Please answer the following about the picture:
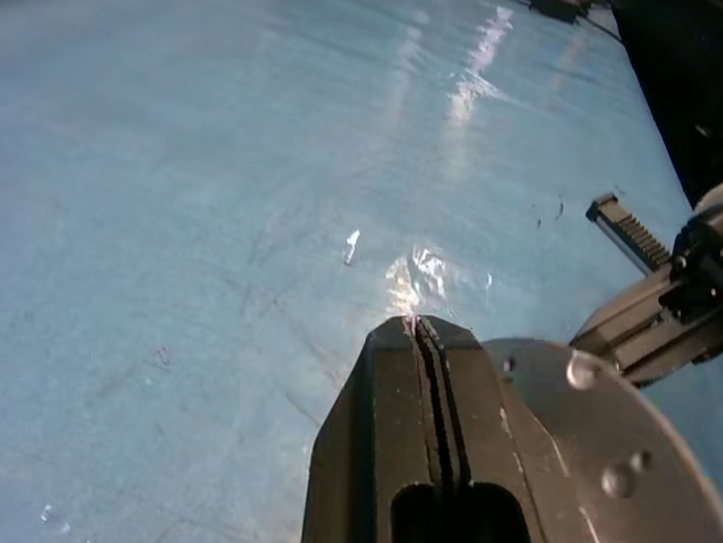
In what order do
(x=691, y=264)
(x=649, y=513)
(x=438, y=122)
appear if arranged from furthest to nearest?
(x=438, y=122) > (x=691, y=264) > (x=649, y=513)

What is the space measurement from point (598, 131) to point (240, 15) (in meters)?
0.349

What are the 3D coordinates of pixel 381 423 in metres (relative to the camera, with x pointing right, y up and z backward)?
(0.003, -0.019, -0.065)

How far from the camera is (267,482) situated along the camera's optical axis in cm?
17.2

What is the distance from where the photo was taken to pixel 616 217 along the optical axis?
8.89 inches

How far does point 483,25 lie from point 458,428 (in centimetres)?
69.0

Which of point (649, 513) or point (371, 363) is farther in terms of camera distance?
point (649, 513)

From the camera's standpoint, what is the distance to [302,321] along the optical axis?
22.9 centimetres

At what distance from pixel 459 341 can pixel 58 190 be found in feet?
0.809

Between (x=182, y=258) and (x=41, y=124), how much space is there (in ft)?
0.441

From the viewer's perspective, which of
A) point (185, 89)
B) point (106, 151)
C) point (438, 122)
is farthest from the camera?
point (438, 122)

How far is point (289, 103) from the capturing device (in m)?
0.381

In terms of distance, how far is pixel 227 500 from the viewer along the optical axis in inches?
6.54

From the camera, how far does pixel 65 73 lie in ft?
1.119

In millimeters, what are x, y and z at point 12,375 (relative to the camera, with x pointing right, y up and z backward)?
(-124, -37, -182)

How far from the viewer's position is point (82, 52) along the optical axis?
367 millimetres

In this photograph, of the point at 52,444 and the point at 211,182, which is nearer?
the point at 52,444

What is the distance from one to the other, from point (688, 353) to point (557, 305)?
4.21 inches

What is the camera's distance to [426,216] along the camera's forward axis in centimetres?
31.4

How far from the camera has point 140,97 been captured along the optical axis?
1.120ft

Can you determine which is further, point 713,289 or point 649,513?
point 713,289

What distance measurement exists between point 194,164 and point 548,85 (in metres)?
0.404

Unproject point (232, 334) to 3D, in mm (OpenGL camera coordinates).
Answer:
(-53, -26, -216)
